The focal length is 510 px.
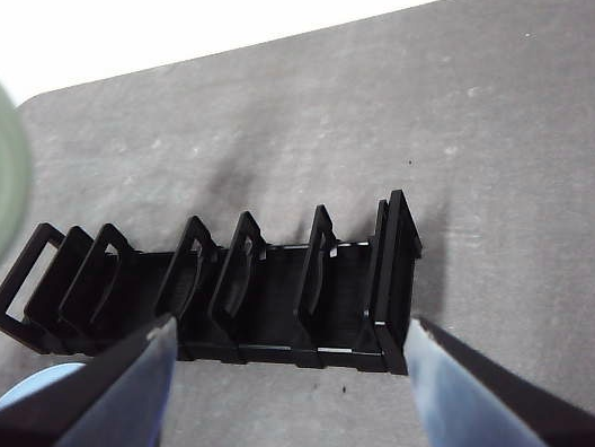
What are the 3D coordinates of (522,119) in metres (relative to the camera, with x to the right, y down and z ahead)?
(0.217, -0.101, 0.497)

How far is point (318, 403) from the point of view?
1.301 feet

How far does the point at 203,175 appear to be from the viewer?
24.98 inches

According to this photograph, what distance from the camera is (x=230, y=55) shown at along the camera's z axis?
2.620 feet

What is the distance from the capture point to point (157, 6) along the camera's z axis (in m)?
0.787

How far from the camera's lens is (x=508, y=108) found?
510mm

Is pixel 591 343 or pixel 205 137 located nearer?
pixel 591 343

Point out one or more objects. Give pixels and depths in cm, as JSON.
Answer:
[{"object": "rack", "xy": [263, 299], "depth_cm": 45.8}]

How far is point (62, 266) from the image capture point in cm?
50.6

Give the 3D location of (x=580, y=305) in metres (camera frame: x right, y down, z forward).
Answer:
(0.204, 0.059, 0.368)

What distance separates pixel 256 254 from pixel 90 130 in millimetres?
483

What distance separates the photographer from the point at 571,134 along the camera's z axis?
18.25 inches

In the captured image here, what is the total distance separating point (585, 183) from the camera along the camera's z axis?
428 mm

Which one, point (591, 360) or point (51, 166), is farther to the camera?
point (51, 166)

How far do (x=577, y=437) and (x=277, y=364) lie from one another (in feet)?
1.235

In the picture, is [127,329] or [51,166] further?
[51,166]

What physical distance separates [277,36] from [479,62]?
33.3 centimetres

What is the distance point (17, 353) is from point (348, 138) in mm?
438
